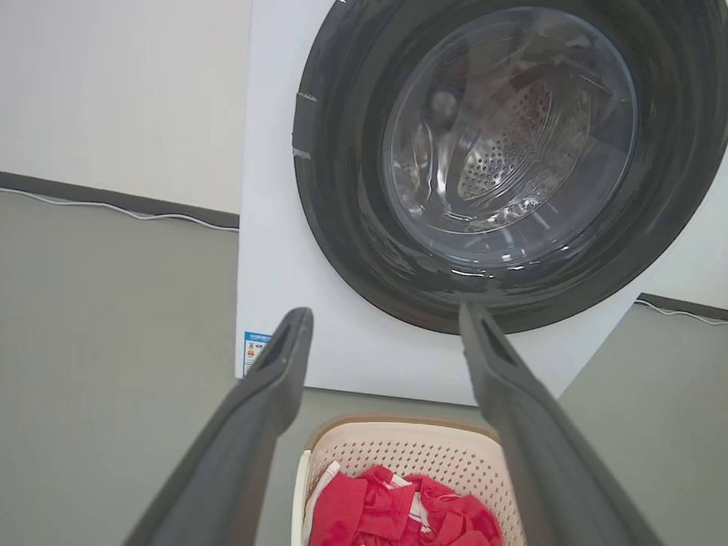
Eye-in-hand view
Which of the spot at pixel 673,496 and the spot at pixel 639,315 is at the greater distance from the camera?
The spot at pixel 639,315
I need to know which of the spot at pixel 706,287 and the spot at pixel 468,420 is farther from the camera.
The spot at pixel 706,287
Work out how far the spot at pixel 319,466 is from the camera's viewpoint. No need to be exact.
51 cm
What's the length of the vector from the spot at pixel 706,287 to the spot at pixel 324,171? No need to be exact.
146 cm
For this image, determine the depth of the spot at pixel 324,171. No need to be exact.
42 cm
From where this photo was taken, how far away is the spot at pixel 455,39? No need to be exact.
37 cm
